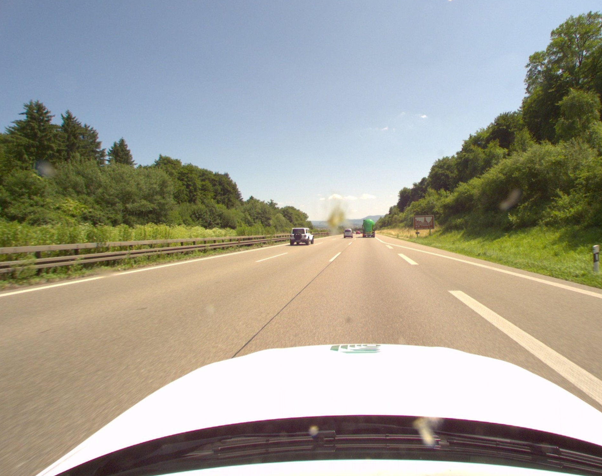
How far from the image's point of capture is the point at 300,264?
1444 centimetres

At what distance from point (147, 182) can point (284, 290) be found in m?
58.8

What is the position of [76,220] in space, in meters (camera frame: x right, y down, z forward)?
(-30.16, -2.53, 48.39)

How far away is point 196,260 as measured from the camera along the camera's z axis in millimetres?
18135

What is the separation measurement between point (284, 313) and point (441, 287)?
418 centimetres

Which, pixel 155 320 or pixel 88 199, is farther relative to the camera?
pixel 88 199

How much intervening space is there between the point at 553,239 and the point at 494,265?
688cm

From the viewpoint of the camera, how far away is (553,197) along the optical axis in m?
17.4

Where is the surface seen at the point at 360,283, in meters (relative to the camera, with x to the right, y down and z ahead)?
(1.74, 1.28, 8.65)

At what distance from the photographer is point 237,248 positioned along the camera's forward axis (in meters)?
25.4

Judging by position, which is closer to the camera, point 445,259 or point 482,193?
point 445,259

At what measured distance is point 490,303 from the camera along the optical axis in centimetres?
568

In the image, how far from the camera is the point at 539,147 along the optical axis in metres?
20.9

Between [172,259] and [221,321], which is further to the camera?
[172,259]

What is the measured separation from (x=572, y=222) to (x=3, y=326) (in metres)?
22.0

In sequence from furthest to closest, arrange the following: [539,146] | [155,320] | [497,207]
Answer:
[497,207]
[539,146]
[155,320]

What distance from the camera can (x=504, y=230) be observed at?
73.6 ft

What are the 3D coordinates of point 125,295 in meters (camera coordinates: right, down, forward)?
(-4.20, 1.37, 8.54)

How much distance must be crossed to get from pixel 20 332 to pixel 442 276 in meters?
9.42

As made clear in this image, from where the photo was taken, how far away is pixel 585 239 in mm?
12397

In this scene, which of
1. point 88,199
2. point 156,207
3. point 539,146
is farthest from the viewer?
point 156,207

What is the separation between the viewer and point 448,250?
2035cm

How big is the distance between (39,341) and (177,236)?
1560 cm
